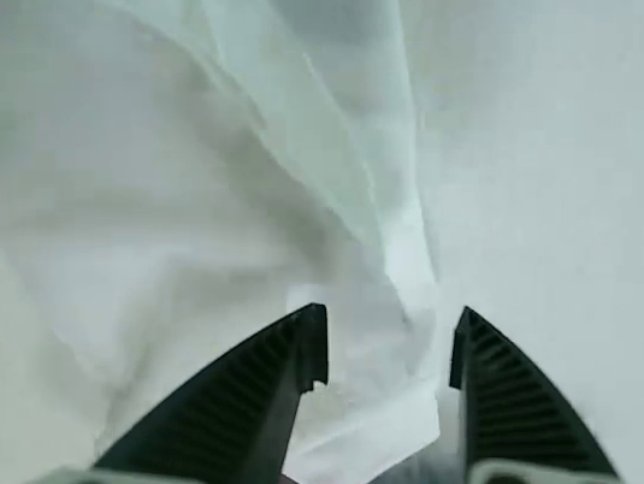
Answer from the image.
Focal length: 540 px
The distance between the camera and the shirt at <200, 198> comes out to 15.7 cm.
In this image, the depth of the spot at pixel <382, 263> is roughly 16.3 cm.
The direct distance between the shirt at <200, 198> and the spot at pixel <514, 354> works out to 9.5 cm.
The distance from the spot at pixel <3, 146> to the spot at pixel <152, 458> is 10.4 cm.
